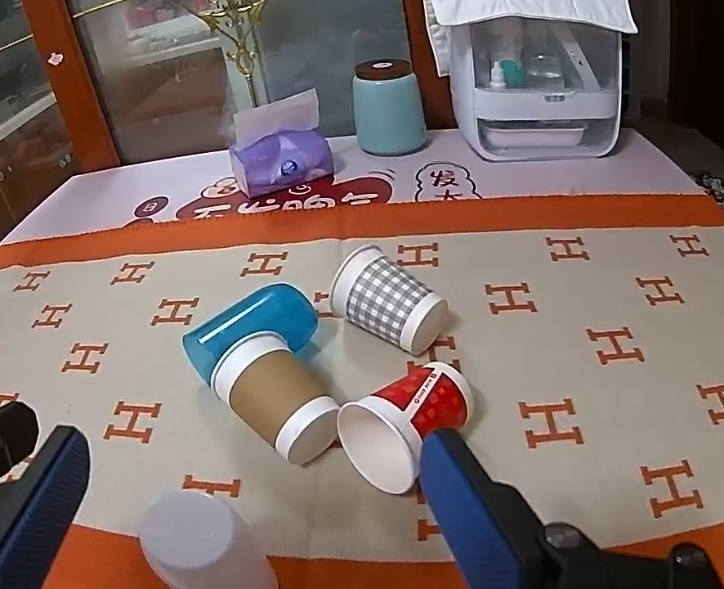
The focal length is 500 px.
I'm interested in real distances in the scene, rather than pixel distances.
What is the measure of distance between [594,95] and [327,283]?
0.48m

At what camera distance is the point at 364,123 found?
750mm

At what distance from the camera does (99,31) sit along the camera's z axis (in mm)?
750

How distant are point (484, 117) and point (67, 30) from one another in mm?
750

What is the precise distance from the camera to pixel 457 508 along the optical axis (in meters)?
0.11

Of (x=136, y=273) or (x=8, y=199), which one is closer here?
(x=136, y=273)

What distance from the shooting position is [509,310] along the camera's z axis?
1.533 feet

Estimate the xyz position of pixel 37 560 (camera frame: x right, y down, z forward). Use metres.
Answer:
(-0.061, 0.054, 0.073)

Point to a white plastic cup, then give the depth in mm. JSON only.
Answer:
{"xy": [208, 558], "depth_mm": 212}

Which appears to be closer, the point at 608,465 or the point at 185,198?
the point at 608,465

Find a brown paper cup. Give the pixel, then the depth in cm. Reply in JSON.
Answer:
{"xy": [275, 397], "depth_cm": 33.7}

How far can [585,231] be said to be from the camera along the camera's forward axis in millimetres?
559

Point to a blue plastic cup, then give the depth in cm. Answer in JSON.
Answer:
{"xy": [249, 327], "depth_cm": 40.0}

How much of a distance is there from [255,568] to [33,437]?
0.525 feet

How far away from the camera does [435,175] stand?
2.301 feet

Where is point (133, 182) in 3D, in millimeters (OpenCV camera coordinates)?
(-404, -206, 816)

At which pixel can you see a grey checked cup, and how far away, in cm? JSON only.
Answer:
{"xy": [388, 298], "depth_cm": 41.2}

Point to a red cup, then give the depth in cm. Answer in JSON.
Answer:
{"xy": [404, 421], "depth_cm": 30.4}

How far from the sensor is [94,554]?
0.29 meters

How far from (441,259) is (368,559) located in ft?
1.09

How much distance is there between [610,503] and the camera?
30.3 cm
